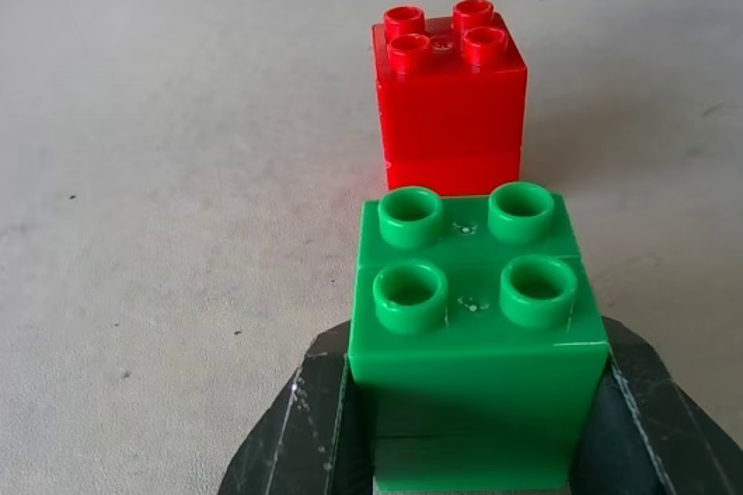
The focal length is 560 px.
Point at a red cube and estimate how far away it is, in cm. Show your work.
Position in the image: (449, 100)
Opposite edges: (377, 104), (527, 93)
Size in the image = sqrt((527 - 377)^2 + (104 - 93)^2) = 150 px
Physical size ≈ 3.0 cm
Distance from the camera = focal length * physical size / size in the image = 560 * 3.0 / 150 = 11.2 cm
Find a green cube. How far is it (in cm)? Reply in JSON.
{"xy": [471, 331], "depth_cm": 7.1}
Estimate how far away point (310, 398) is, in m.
0.070
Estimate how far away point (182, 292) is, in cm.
12.6
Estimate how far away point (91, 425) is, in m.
0.104
